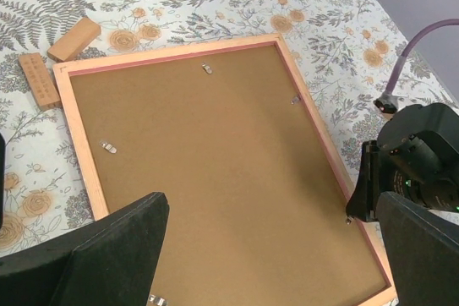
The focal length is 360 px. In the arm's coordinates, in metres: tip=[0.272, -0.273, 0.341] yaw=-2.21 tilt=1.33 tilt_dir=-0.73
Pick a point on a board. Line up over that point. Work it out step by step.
Board: at (271, 276)
Going straight down, the gripper lands at: (184, 276)
Offset right in the picture ≈ 0.106 m
Offset up in the picture ≈ 0.003 m
Picture right, in the arm's axes = (cos(yaw), sin(yaw)) = (cos(-2.21), sin(-2.21)) = (-0.597, -0.803)
Picture up, in the arm's axes = (-sin(yaw), cos(yaw)) = (0.803, -0.597)
Move = offset right × picture right + offset up × picture up = 0.106 × (-0.597, -0.803) + 0.003 × (0.803, -0.597) = (-0.061, -0.087) m
New position = tip + move = (0.272, -0.273) + (-0.061, -0.087) = (0.211, -0.360) m
Length of the move = √((-0.061)² + (-0.087)²) = 0.106 m
Lined up already (within 0.02 m)? 0.106 ≥ 0.02, so no
